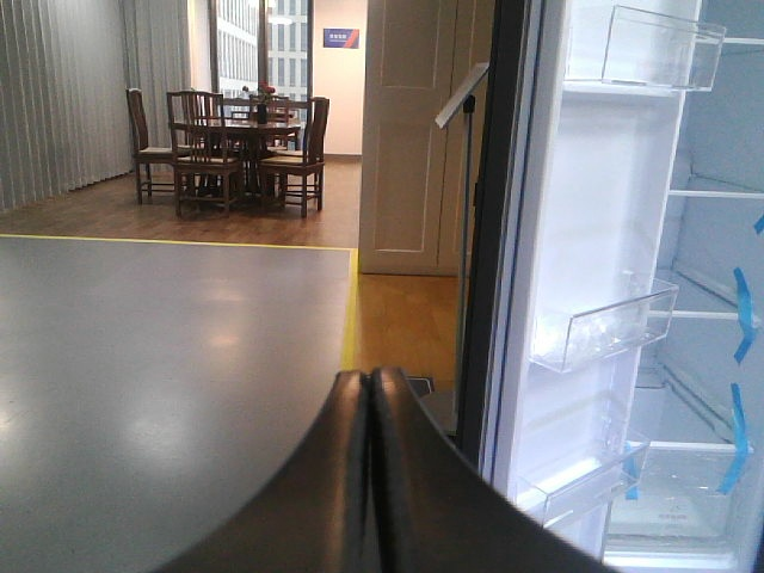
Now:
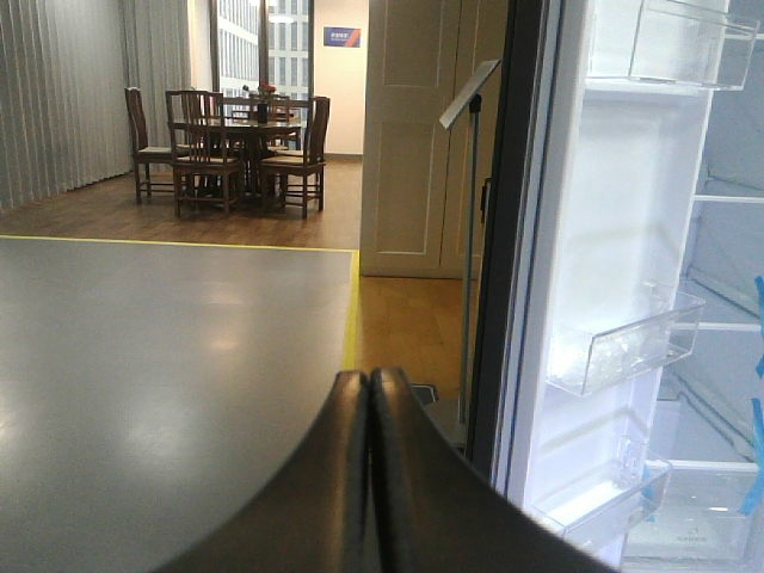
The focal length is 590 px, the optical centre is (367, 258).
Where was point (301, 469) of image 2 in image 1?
on the gripper
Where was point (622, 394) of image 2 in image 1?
[603, 377]
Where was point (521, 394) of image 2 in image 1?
[506, 374]
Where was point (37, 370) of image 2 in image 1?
[43, 365]
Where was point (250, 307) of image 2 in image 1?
[250, 304]
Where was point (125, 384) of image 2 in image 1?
[130, 378]
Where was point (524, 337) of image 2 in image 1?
[509, 321]
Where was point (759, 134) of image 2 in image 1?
[738, 133]
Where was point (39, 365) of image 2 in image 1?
[46, 360]
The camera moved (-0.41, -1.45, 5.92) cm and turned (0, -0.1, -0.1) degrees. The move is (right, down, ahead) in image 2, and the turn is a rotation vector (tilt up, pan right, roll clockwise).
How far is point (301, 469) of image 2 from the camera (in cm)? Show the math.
Same point in image 1: it moves with the camera, so can't triangulate
Depth ≈ 8.2 cm
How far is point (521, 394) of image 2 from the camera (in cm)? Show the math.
Same point in image 1: (506, 374)
Lens distortion: small
With the camera's turn undone = (506, 374) rotated by (0, 0.1, 0.1) degrees = (507, 374)
Disparity in y = 374 − 394 = -20 px
Pixels from centre = 374 − 258 = 116 px
Depth = (focal length × move down − pixels from centre × move ahead) ÷ disparity = (590 × (-1.45) − 116 × 5.92) ÷ (-20) = (-855.5 − 686.72) ÷ (-20) = -1542.22 ÷ (-20) = 77.1 cm
